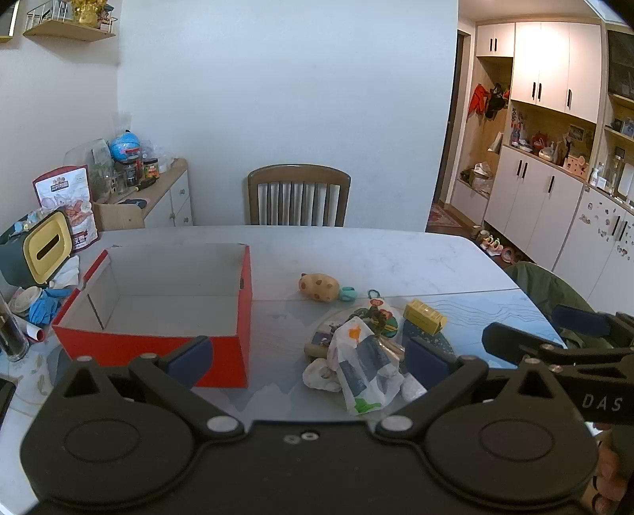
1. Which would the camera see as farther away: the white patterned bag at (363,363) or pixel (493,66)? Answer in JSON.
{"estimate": "pixel (493,66)"}
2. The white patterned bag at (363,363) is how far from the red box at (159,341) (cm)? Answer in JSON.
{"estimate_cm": 24}
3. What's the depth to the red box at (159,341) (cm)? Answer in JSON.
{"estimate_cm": 30}
